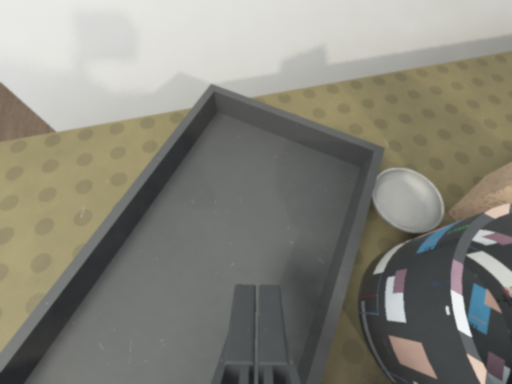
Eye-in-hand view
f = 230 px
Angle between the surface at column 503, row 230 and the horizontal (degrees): 90
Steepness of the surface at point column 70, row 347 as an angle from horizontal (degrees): 0
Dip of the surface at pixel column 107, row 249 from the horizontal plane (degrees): 90
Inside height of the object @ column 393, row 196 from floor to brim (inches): 0.3
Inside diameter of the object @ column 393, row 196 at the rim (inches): 2.0
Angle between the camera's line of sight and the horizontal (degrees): 65
